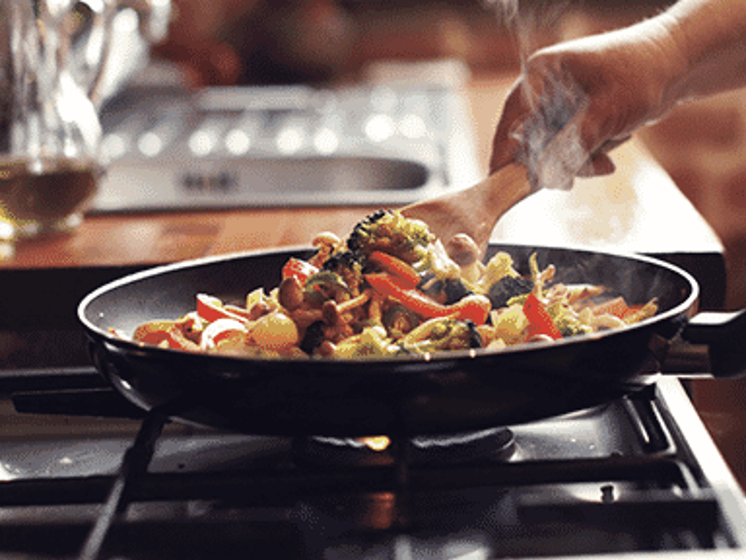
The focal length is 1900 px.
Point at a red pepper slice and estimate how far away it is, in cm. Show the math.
Location: (426, 304)
Endpoints: (362, 279), (488, 315)
Size in pixels = √((488 − 362)² + (315 − 279)²) = 131 px
Real size ≈ 6.4 cm
Distance from the camera = focal length × real size ÷ size in pixels = 1900 × 6.4 ÷ 131 = 92.8 cm
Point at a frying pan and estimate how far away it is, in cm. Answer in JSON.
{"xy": [440, 374], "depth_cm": 82.1}
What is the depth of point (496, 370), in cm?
82.4
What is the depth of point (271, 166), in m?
1.592
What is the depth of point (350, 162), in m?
1.569
